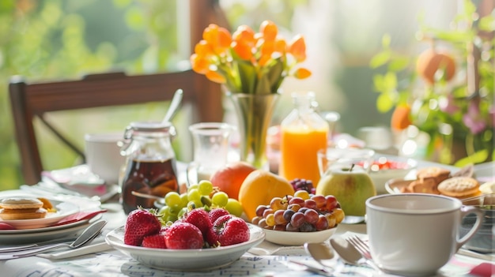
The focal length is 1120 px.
How big is the bunch of grapes at (300, 213) along its longest side?
Answer: 0.12 meters
Identify the one closer to the camera: the glass bottle of orange juice at (302, 139) or the bunch of grapes at (300, 213).
Answer: The bunch of grapes
Find the true width of the glass jar with jam at (148, 163).
Answer: 0.09 meters
I'd like to know the width of the glass bottle of orange juice at (302, 139).
Answer: 0.08 meters
Estimate how far from the lens the white bowl of strawberries at (184, 240) is.
Answer: 1.33 meters
